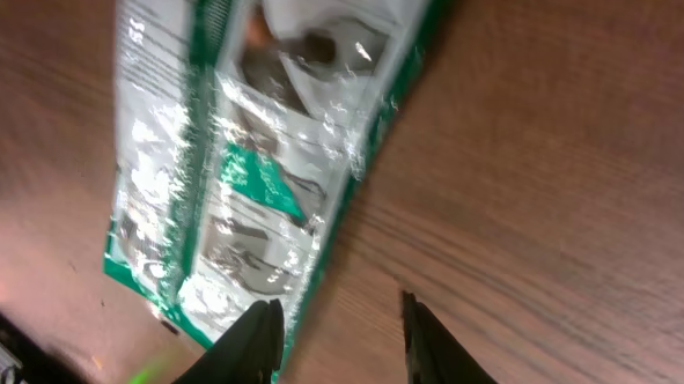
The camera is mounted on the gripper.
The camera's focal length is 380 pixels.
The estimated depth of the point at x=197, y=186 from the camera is 172mm.
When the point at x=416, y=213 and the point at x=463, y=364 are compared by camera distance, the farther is the point at x=416, y=213.
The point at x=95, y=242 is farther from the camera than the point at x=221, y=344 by 195mm.
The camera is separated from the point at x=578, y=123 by 110mm.
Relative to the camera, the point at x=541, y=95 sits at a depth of 112mm.
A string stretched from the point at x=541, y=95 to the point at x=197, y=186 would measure 142mm.
